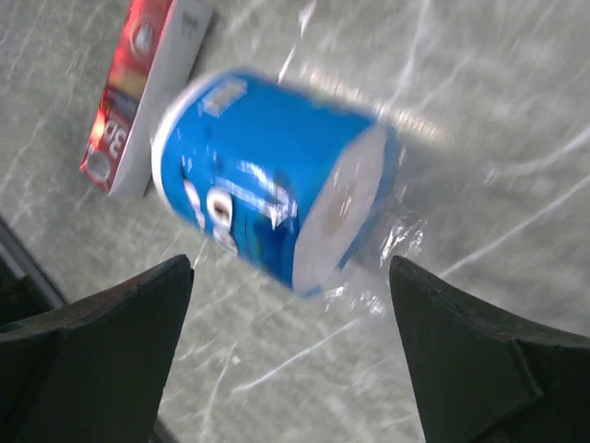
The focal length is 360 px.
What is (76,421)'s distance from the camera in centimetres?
7.7

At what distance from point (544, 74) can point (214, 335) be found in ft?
1.06

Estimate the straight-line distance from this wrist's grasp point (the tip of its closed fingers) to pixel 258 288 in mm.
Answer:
172

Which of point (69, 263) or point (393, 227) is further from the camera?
point (69, 263)

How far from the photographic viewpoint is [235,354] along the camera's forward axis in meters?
0.33

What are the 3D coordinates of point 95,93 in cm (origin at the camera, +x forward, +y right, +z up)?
(40.8, -23.5, 14.3)

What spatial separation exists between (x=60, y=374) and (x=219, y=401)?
31.1cm

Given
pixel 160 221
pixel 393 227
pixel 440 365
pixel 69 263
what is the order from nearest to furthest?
pixel 440 365, pixel 393 227, pixel 160 221, pixel 69 263

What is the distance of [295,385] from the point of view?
0.30 metres

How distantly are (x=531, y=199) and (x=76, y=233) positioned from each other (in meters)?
0.48

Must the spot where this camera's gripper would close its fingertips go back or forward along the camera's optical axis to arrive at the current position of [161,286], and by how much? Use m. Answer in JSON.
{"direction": "back", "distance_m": 0.031}

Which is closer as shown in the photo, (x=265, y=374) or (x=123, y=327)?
(x=123, y=327)

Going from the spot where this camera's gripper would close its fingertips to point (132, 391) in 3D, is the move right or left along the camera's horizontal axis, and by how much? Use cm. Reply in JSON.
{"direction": "left", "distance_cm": 4.1}

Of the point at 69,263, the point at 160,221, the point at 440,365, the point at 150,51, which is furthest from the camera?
the point at 69,263

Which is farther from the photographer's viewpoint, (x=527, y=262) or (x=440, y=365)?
(x=527, y=262)

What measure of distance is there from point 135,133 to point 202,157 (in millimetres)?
174

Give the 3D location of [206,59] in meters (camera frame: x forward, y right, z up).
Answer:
(0.326, -0.087, 0.145)

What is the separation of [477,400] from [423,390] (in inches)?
1.43

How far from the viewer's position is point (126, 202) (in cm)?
39.4

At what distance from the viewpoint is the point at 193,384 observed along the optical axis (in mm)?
361

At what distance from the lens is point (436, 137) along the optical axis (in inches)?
9.27

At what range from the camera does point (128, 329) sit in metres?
0.10

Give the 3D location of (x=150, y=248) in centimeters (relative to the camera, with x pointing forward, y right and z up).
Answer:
(37.8, -15.8, -3.0)

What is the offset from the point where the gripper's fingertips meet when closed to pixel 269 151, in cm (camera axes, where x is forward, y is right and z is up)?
(2.1, -1.0, 5.0)

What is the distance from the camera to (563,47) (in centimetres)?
20.0

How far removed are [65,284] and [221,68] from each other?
0.35 m

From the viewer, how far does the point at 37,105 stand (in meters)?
0.47
